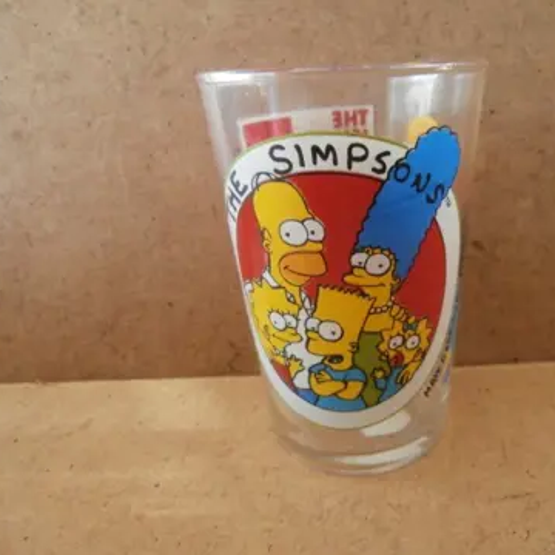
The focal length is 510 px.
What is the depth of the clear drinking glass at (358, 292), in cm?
16.2
